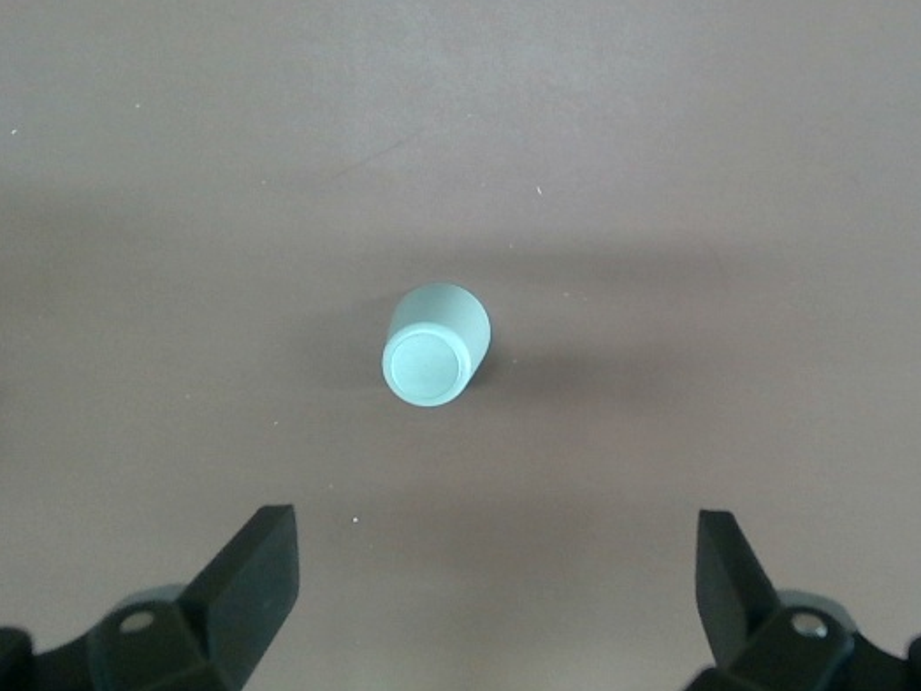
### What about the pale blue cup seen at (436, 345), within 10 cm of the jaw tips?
no

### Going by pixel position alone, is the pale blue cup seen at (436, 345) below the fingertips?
no

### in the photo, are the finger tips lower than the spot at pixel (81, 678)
no

